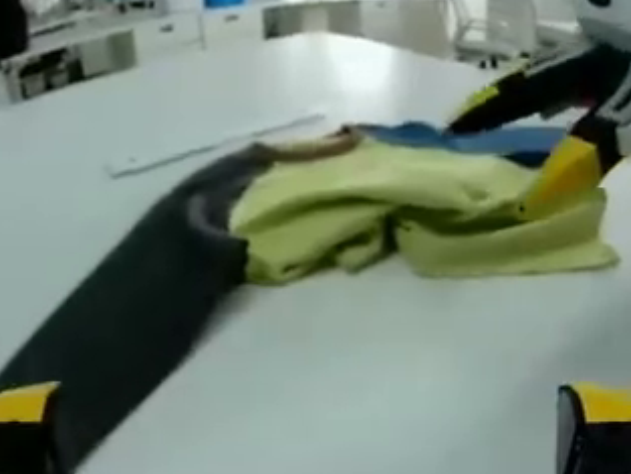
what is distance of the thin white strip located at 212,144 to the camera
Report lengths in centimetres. 50.9 centimetres
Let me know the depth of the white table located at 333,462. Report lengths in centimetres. 19.9 centimetres
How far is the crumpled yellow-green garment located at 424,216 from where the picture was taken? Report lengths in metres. 0.314 metres
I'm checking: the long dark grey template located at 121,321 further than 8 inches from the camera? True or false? true
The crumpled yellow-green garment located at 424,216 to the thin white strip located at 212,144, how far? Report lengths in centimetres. 30.3 centimetres
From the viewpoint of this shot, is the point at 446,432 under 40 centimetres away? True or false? true
